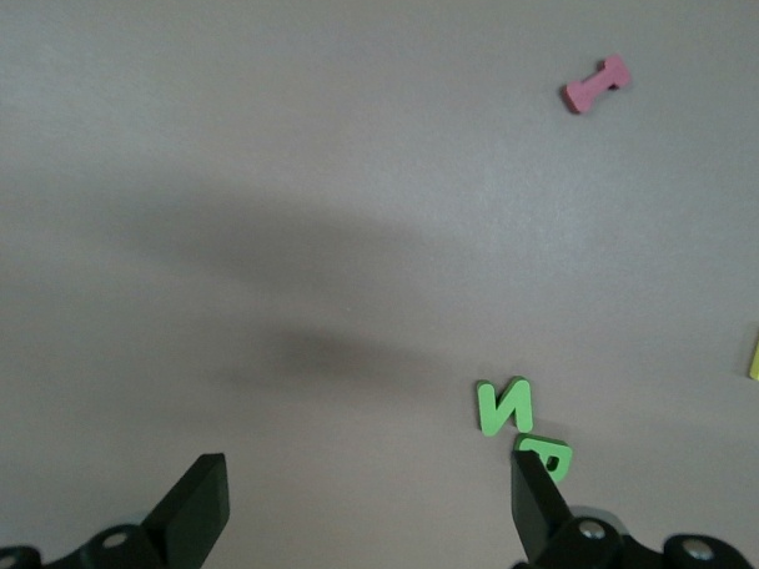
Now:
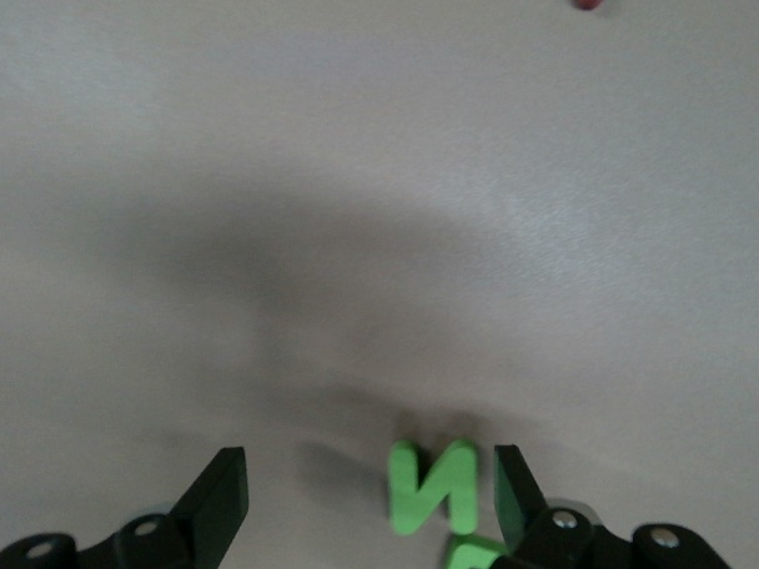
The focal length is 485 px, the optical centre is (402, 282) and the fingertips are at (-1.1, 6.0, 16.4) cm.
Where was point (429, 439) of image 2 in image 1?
[499, 377]
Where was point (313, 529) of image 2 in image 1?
[432, 438]
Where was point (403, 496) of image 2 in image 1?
[487, 412]
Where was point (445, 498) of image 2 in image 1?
[512, 412]
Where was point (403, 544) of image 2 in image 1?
[489, 441]
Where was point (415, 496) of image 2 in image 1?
[494, 412]
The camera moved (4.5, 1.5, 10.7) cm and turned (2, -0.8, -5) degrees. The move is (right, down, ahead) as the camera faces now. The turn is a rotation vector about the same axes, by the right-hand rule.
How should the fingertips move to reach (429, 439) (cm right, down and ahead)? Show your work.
Match in image 1: (499, 377)
Lens distortion: small
Corrected for the turn = (499, 377) rotated by (-2, 0.8, 5) degrees = (497, 403)
Disparity in x = 497 - 429 = 68 px
Pixels from centre = 497 - 402 = 95 px
Depth = (focal length * move right - pixels from centre * move ahead) / disparity = (485 * 4.5 - 95 * 10.7) / 68 = (2182.5 - 1016.5) / 68 = 1166 / 68 = 17.1 cm
Right of the camera = (x - centre x) * depth / focal length = (429 - 402) * 17.1 / 485 = 1.0 cm
Down from the camera = (y - centre y) * depth / focal length = (439 - 282) * 17.1 / 485 = 5.5 cm
From the fingertips = (right, down, depth) - fingertips = (1.0, 5.5, 17.1) - (-1.1, 6.0, 16.4) = (2.1, -0.5, 0.7) cm
Between the fingers? maybe
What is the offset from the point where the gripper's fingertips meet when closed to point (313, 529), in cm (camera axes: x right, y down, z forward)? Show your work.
Match in image 1: (432, 438)
Lens distortion: small
Corrected for the turn = (432, 438) rotated by (-2, 0.8, 5) degrees = (425, 459)
Disparity in x = 425 - 313 = 112 px
Pixels from centre = 425 - 402 = 23 px
Depth = (focal length * move right - pixels from centre * move ahead) / disparity = (485 * 4.5 - 23 * 10.7) / 112 = (2182.5 - 246.1) / 112 = 1936.4 / 112 = 17.3 cm
Right of the camera = (x - centre x) * depth / focal length = (313 - 402) * 17.3 / 485 = -3.2 cm
Down from the camera = (y - centre y) * depth / focal length = (529 - 282) * 17.3 / 485 = 8.8 cm
From the fingertips = (right, down, depth) - fingertips = (-3.2, 8.8, 17.3) - (-1.1, 6.0, 16.4) = (-2.1, 2.8, 0.9) cm
Between the fingers? no
